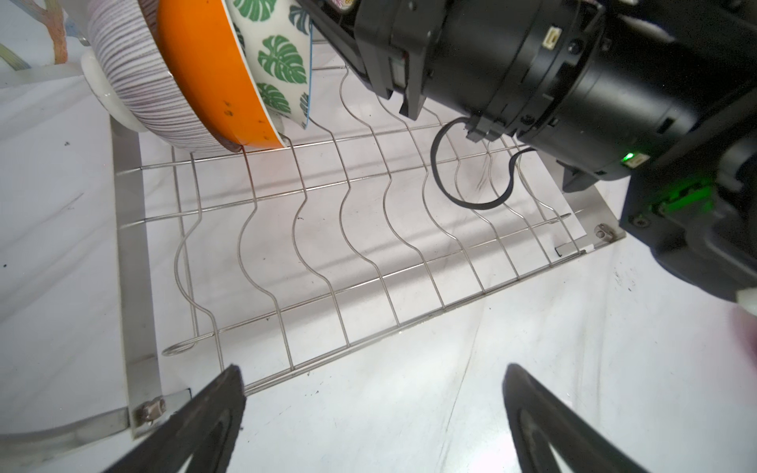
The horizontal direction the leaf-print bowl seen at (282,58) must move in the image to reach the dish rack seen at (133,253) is left.
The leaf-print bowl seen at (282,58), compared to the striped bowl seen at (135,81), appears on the right side in the image.
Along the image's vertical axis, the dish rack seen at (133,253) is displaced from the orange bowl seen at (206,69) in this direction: down.
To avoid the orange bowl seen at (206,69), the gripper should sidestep right.
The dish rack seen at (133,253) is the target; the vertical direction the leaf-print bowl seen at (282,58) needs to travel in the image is down.
